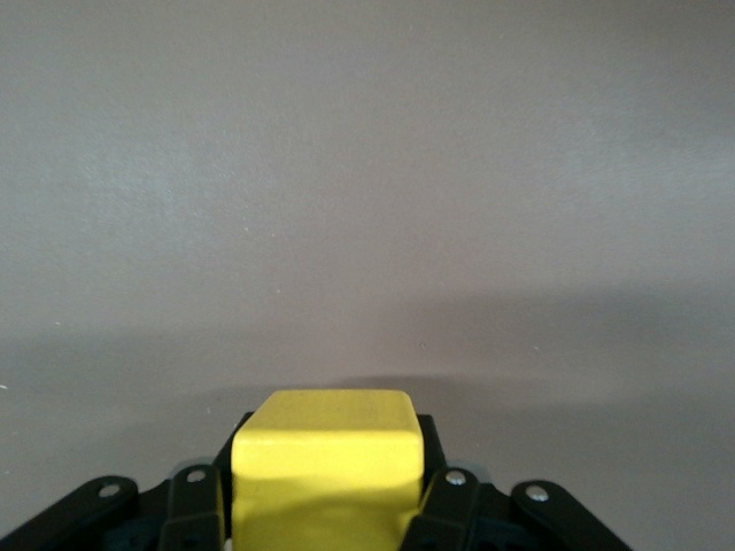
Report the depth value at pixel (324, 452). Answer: 114 millimeters
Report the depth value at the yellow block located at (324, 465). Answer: 114 millimeters
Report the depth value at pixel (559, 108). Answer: 190 millimeters
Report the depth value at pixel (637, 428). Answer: 201 millimeters
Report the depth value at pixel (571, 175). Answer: 193 millimeters
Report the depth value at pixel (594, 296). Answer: 197 millimeters
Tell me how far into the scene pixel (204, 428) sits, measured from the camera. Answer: 209 millimeters
